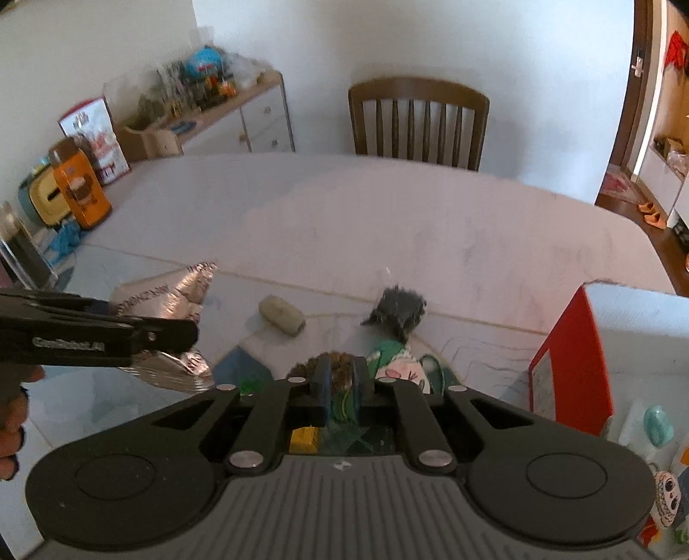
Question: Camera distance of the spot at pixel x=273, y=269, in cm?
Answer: I'd estimate 35.7 cm.

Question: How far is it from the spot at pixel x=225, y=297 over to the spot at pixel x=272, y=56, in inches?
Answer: About 43.1 in.

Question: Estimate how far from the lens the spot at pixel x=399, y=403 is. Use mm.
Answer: It's 80 mm away.

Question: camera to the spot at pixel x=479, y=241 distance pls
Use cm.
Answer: Estimated at 35.8 cm.

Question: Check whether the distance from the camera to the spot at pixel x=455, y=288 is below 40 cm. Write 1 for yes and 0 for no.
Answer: 1

